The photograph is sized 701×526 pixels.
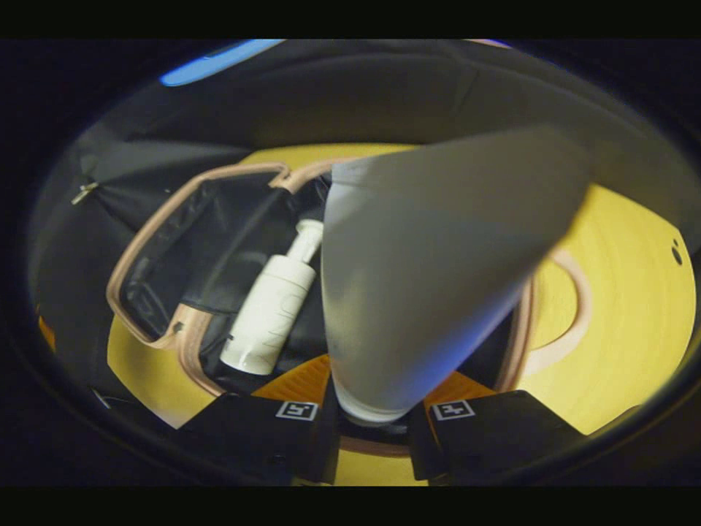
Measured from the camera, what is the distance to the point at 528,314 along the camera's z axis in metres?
0.10

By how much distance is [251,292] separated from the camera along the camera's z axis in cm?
17.4

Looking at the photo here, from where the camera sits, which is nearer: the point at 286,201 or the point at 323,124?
the point at 286,201

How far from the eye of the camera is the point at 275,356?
0.16 metres

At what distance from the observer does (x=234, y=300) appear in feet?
0.56

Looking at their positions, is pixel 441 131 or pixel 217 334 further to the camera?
pixel 441 131

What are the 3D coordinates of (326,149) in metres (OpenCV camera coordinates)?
(-0.063, -0.315, 0.465)

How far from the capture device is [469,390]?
7.5 cm

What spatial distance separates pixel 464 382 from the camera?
8.3 cm

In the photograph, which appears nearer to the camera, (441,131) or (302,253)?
(302,253)

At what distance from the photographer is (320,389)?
3.43 inches

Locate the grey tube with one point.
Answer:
[426,271]

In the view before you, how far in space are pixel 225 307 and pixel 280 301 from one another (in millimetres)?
53

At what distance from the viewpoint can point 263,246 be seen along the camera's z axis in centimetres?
19.4

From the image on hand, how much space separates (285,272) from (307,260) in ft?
0.09

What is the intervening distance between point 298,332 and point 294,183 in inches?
6.29

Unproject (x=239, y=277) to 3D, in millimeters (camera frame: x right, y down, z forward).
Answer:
(-99, 12, 179)

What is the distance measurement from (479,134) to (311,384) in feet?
1.34
